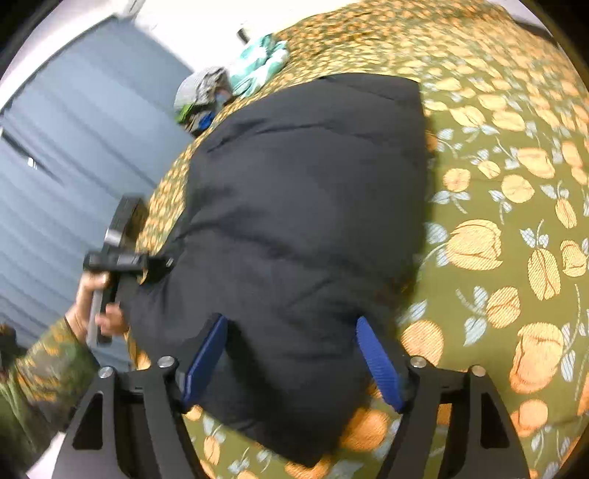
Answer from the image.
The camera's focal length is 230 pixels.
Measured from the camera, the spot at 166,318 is 0.151 metres away.
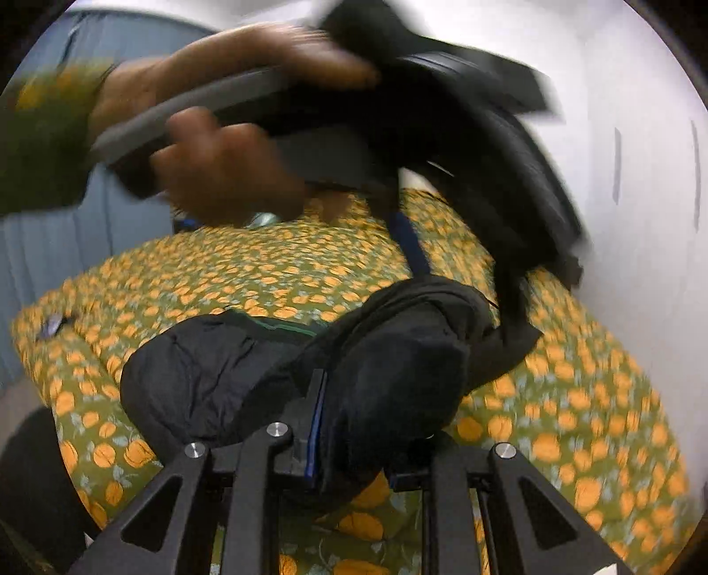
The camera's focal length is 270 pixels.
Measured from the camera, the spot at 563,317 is 0.526 metres away.
